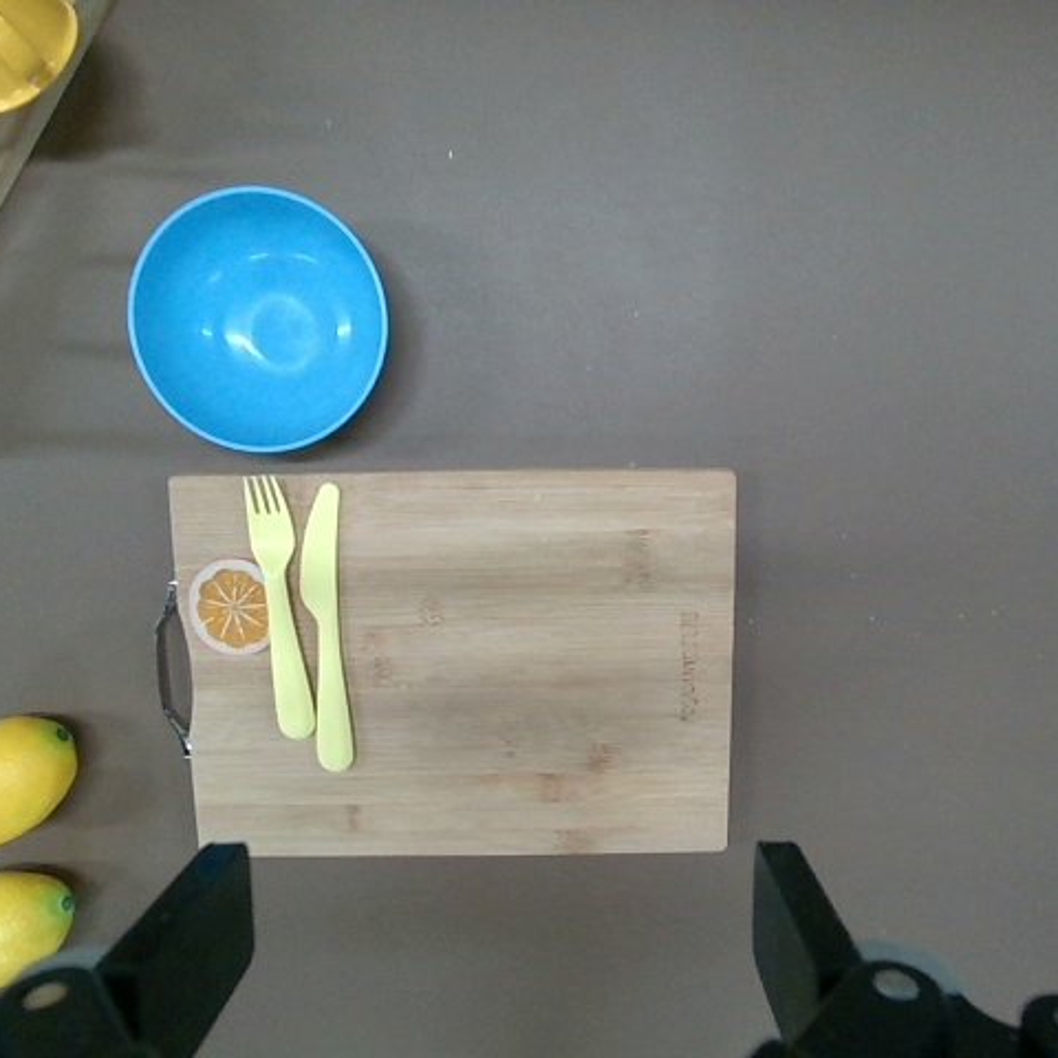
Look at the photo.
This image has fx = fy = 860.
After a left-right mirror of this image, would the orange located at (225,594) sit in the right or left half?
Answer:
right
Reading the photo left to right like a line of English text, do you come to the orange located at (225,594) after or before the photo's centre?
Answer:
before
